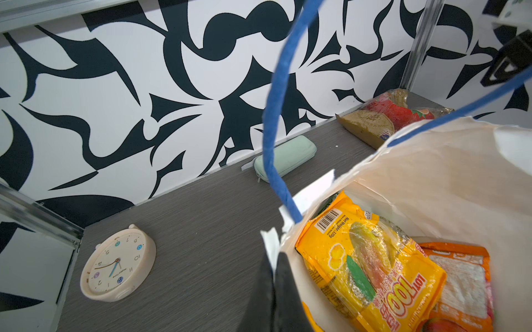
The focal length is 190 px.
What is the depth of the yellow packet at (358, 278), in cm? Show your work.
Real size: about 15.1 cm
Opposite edges: (333, 304), (403, 233)
Apparent size = sqrt((403 - 333)^2 + (304 - 233)^2) = 100 px
Depth = focal length * real size / apparent size = 190 * 15.1 / 100 = 28.7 cm
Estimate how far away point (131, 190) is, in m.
0.516
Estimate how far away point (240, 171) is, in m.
0.543
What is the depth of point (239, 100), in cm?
51.1
